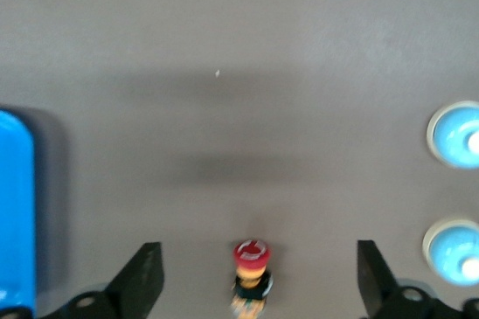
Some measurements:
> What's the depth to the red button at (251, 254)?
Roughly 34.5 cm.
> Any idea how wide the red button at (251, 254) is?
Roughly 3.7 cm.
